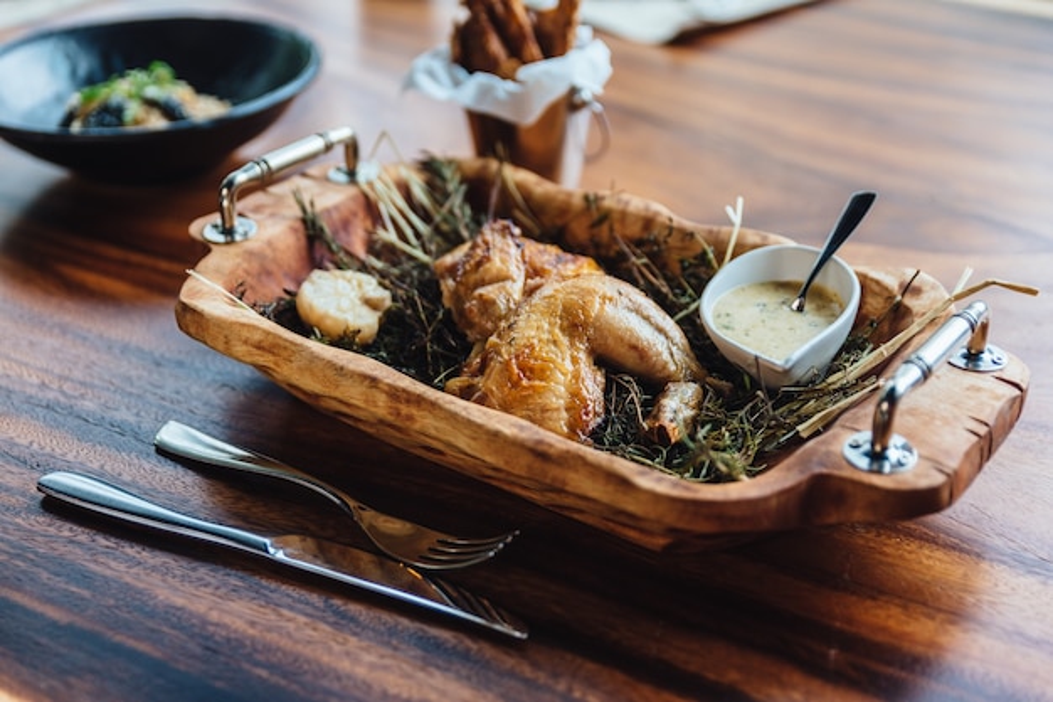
Tell me how long the table knife is, end to end. Measure in mm.
=> 221 millimetres.
I'd like the distance from the camera to the paper-lined cup. Measure in mm.
=> 937 millimetres.
How wide must the gripper open to fit around the paper-lined cup? Measure in mm.
=> 93 millimetres.
Which lies at a shorter distance from the camera: the metal fork or the white paper wrapper?
=> The metal fork.
